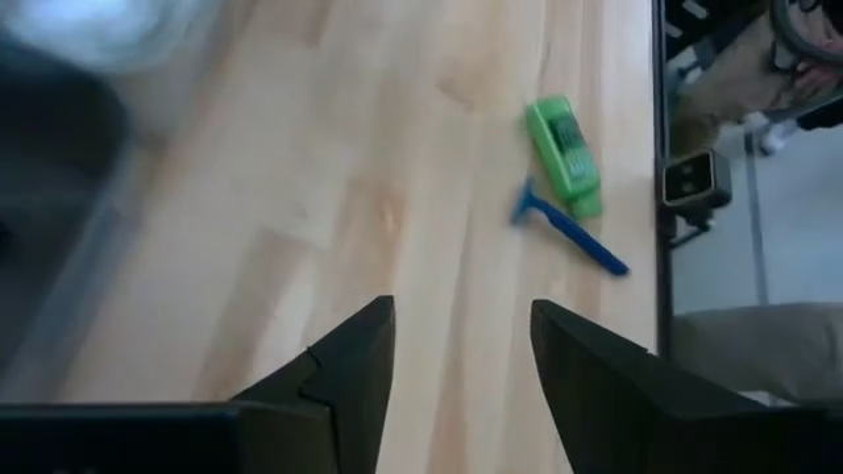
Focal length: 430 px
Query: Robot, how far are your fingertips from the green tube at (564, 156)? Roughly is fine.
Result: About 10 inches
